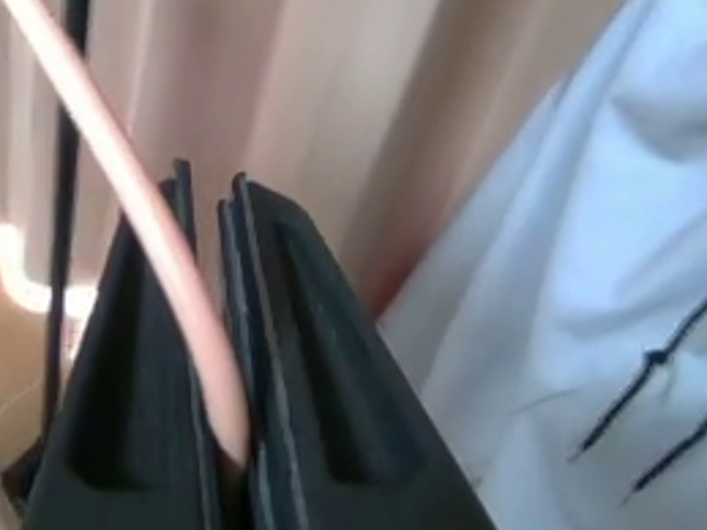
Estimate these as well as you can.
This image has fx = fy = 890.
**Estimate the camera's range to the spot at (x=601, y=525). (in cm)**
I'd say 56.8 cm.

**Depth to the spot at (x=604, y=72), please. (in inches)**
Its depth is about 22.0 in.

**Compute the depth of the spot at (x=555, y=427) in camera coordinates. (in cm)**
I'd say 61.0 cm.

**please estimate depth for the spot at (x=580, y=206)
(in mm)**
Somewhere near 573 mm.

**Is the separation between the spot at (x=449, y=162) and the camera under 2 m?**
Yes

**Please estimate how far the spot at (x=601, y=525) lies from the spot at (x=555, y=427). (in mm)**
Around 67 mm, point to point.

